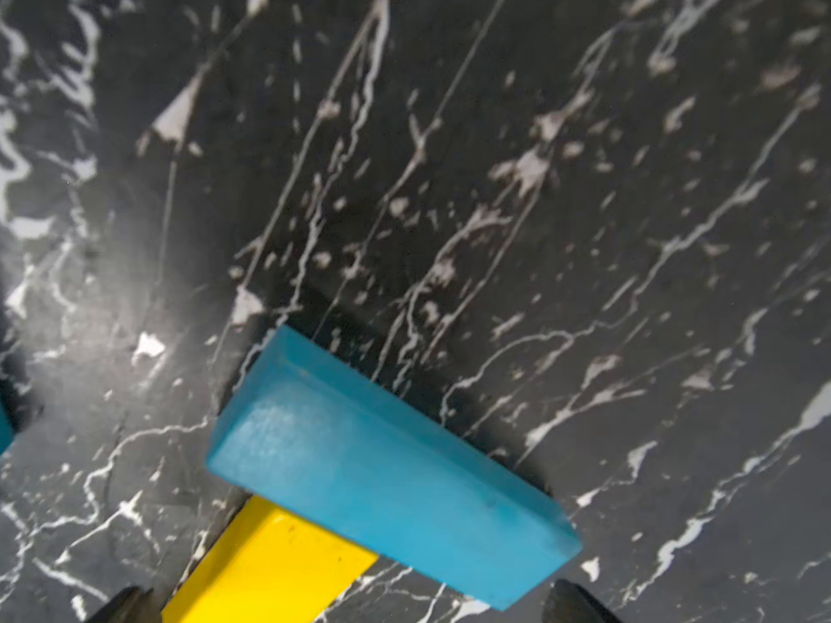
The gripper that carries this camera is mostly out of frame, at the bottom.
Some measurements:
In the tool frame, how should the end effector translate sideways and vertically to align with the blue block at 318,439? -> 0.3 inches to the left and 1.5 inches up.
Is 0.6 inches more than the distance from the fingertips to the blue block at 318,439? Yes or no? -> No.
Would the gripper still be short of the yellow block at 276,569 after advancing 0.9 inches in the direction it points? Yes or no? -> No.
